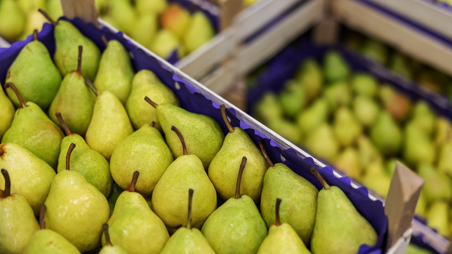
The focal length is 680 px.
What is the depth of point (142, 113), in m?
0.813
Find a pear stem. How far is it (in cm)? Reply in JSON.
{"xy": [240, 177], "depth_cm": 70.5}
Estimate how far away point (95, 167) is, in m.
0.757
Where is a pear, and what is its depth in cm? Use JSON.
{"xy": [76, 208], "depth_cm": 69.2}
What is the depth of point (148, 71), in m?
0.841
